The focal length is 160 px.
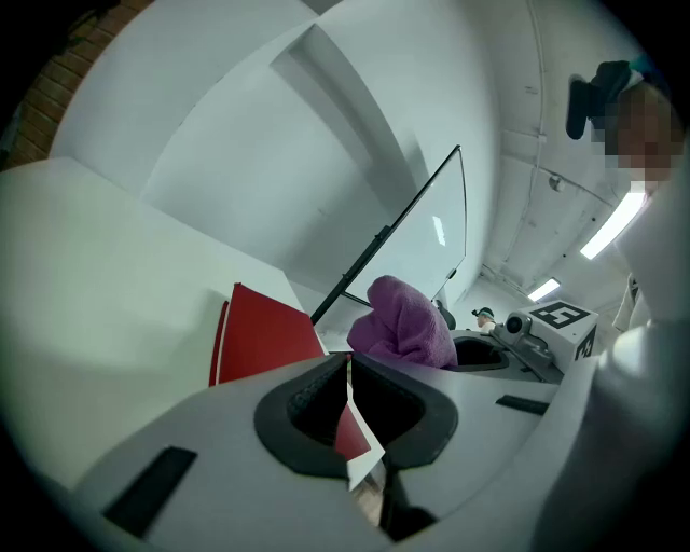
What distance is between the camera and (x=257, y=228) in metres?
0.617

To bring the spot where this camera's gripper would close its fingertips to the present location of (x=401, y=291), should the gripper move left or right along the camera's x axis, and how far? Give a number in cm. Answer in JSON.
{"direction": "right", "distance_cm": 3.2}

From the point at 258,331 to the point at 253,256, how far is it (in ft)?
1.891

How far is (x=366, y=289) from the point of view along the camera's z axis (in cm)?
73.2

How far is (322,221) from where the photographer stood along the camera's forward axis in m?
0.771

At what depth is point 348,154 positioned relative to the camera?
0.642m

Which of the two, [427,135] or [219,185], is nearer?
[219,185]

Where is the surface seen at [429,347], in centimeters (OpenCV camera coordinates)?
(4.9, 4.3, 8.5)

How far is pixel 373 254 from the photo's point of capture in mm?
629

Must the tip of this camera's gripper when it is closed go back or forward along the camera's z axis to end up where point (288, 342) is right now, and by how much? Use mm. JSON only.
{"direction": "forward", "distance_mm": 124}

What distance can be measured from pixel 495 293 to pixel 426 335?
546.2cm

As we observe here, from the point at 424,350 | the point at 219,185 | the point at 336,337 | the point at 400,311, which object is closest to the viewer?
the point at 424,350

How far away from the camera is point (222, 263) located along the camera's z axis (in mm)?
341

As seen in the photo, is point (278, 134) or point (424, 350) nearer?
point (424, 350)

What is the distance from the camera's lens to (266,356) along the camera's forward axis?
181 mm

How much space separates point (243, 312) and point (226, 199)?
0.526 metres

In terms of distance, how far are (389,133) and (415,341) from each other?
784 mm

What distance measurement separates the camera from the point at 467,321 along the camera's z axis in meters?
3.799

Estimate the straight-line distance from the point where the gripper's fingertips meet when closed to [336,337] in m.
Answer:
1.447

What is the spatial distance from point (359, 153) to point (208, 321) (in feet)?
2.746

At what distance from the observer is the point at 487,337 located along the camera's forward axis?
0.137 meters

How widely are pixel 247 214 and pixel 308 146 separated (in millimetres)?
365

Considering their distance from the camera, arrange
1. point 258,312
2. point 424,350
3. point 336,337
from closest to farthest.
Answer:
point 424,350 < point 258,312 < point 336,337

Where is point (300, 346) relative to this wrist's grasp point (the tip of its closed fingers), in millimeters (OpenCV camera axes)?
(-82, 63, 135)

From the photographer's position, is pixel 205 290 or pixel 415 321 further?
pixel 205 290

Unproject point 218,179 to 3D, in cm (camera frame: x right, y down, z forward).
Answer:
(-45.1, -33.7, 43.8)

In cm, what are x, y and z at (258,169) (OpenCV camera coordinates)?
(-32.5, -38.8, 49.8)
